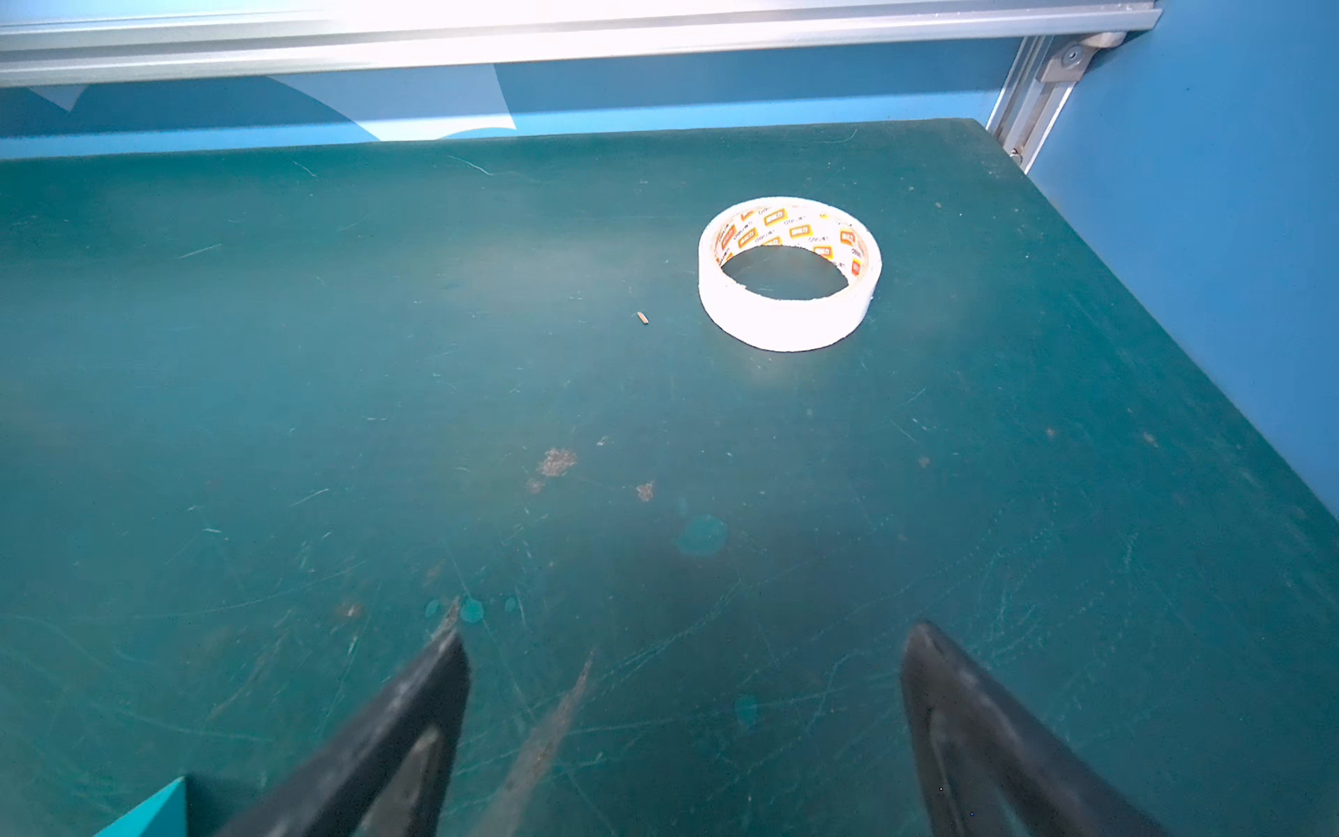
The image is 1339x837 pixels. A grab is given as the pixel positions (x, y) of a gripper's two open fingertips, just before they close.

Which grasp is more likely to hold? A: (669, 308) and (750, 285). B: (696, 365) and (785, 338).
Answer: A

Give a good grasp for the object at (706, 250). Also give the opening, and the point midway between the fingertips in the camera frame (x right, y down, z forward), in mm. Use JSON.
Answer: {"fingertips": [[683, 266], [741, 273]], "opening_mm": 33, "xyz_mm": [21, -60, 262]}

